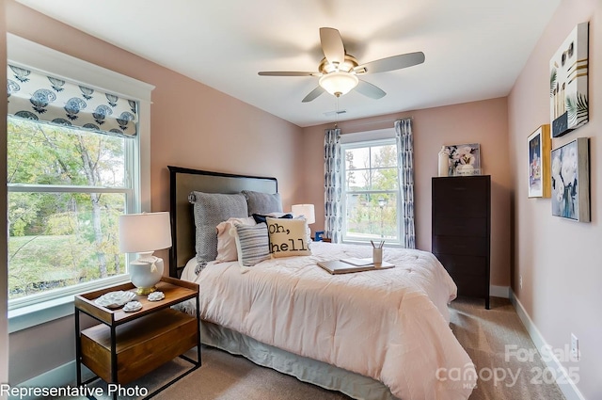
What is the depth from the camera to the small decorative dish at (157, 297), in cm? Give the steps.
Edge pixels: (147, 297), (164, 295)
True span across the view ≈ 12.9 cm
Span in pixels = √((164 − 147)² + (297 − 295)²) = 17 px
Focal length ≈ 280 px
Depth = focal length × true span ÷ span in pixels = 280 × 12.9 ÷ 17 = 212.5 cm
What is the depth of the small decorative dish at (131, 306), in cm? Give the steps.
Edge pixels: (122, 308), (142, 305)
True span across the view ≈ 13.3 cm
Span in pixels = √((142 − 122)² + (308 − 305)²) = 20 px
Depth = focal length × true span ÷ span in pixels = 280 × 13.3 ÷ 20 = 186.2 cm
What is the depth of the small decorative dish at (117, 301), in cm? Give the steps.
Edge pixels: (95, 304), (136, 295)
True span across the view ≈ 29.0 cm
Span in pixels = √((136 − 95)² + (304 − 295)²) = 42 px
Depth = focal length × true span ÷ span in pixels = 280 × 29.0 ÷ 42 = 193.3 cm
